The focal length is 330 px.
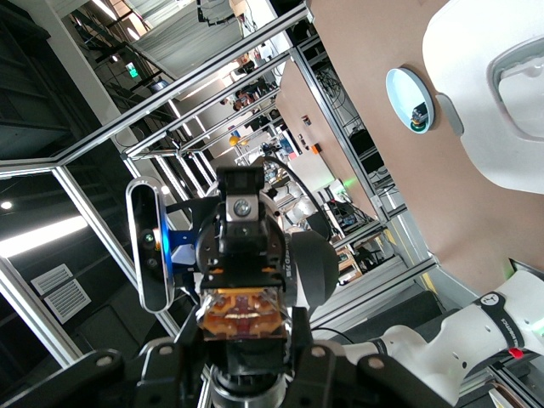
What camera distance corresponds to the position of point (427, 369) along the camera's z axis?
0.659 m

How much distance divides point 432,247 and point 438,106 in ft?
2.678

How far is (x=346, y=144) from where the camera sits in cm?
200.5

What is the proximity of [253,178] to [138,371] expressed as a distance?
9.4 centimetres

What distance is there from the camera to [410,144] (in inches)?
40.24

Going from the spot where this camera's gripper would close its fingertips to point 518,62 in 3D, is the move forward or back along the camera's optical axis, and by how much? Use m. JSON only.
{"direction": "forward", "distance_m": 0.140}

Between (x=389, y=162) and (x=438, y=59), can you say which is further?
(x=389, y=162)

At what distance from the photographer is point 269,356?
132 millimetres

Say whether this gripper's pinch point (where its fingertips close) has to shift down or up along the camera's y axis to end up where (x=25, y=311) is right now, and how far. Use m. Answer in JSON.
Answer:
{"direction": "down", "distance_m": 0.209}

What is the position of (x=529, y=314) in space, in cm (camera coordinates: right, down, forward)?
(55.4, 23.8, 70.8)

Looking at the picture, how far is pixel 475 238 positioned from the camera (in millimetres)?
953

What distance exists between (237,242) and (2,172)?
127.8cm

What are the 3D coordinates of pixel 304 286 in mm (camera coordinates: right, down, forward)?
(26, 69, 277)

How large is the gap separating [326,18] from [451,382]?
3.633 feet

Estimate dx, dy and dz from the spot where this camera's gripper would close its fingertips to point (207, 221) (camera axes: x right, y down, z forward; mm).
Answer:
(-40, -47, 88)

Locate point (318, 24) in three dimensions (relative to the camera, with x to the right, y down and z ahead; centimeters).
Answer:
(16.4, -67.5, 121.6)

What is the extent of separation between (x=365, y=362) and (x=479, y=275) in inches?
46.11

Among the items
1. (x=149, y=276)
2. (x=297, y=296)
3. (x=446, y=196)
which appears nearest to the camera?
(x=149, y=276)

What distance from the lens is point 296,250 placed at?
0.285 metres

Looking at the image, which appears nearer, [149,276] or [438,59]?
[149,276]

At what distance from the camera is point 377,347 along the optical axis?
766 mm

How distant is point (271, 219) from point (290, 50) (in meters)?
1.927

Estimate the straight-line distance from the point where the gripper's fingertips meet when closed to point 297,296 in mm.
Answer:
124

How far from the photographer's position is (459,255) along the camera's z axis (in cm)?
114.2

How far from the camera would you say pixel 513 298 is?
2.424 ft

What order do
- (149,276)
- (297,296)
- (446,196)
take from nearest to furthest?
(149,276) → (297,296) → (446,196)

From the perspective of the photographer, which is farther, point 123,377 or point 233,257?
point 233,257
